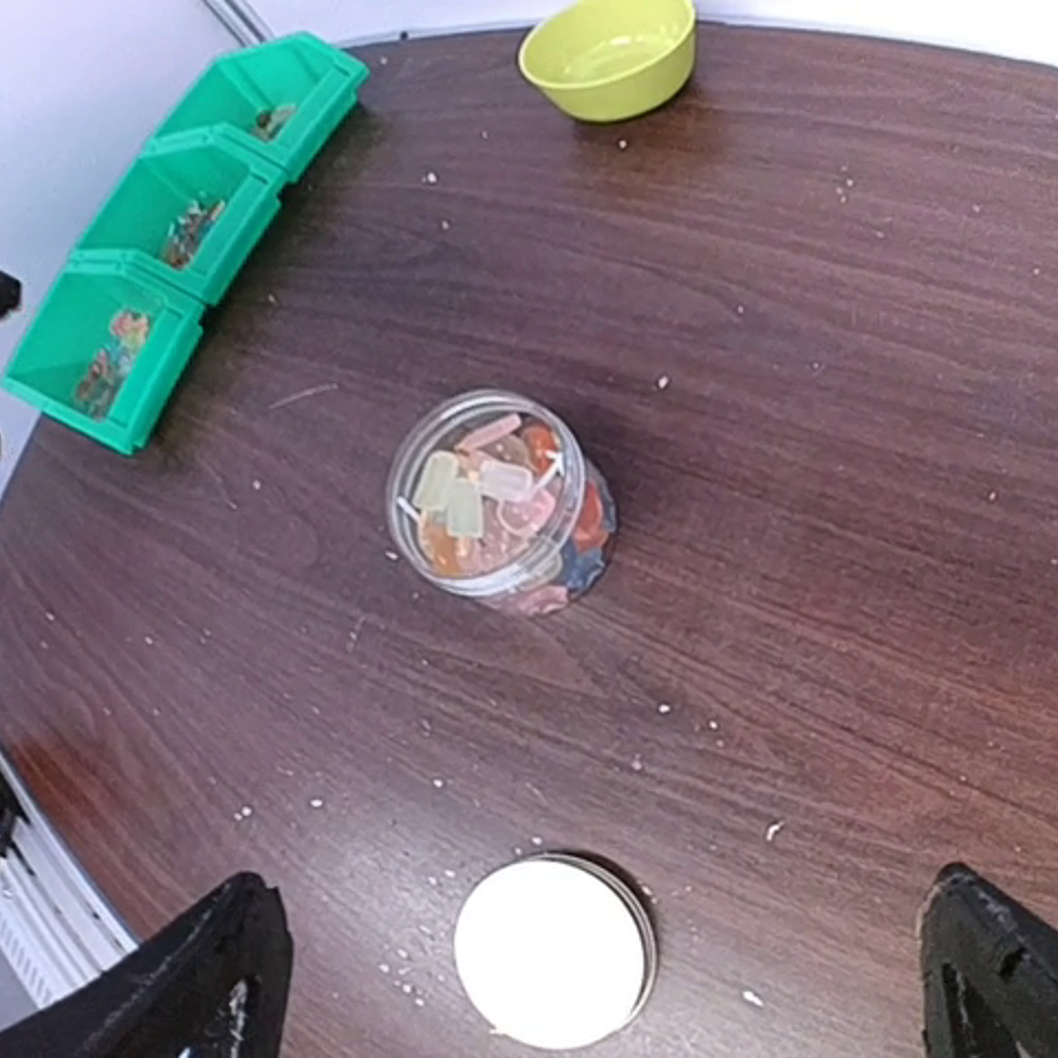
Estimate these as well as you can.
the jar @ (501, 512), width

roughly 3.9 in

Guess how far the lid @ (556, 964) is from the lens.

The depth is 10.4 in.

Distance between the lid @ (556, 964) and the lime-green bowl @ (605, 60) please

Around 20.3 in, point to point.

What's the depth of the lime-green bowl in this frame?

The depth is 17.1 in.

